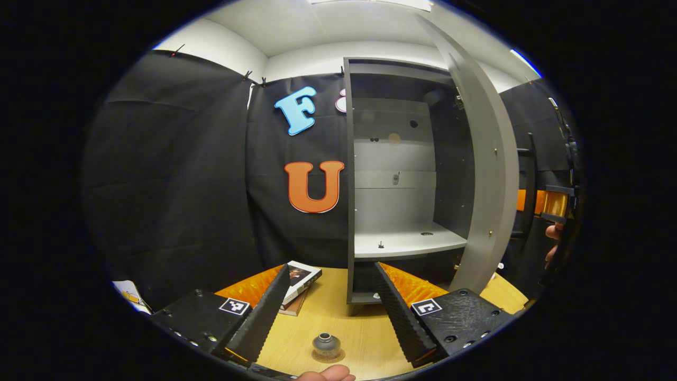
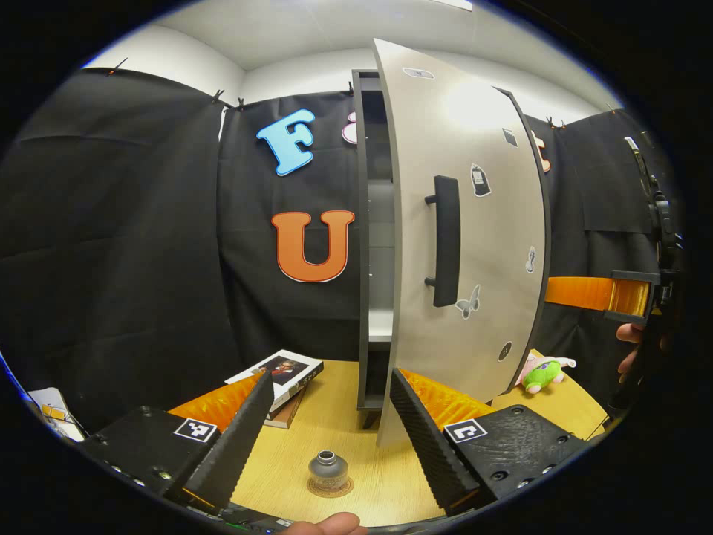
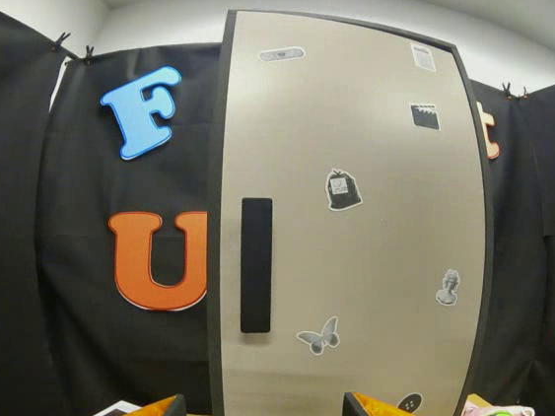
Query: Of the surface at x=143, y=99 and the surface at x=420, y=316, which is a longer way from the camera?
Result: surface at x=143, y=99
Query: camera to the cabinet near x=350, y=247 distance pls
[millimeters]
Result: 341
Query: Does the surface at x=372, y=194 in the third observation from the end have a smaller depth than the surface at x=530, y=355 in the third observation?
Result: Yes.
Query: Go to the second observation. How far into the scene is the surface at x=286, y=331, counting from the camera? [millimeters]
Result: 887
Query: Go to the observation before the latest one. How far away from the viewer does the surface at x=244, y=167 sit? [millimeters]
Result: 827
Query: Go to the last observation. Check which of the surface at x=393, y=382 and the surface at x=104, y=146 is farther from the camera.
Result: surface at x=104, y=146
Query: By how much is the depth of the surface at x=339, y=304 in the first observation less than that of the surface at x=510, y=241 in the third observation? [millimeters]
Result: 337
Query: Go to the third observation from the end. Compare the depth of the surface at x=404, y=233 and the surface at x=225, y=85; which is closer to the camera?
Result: surface at x=404, y=233
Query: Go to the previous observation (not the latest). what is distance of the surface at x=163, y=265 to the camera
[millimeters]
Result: 615
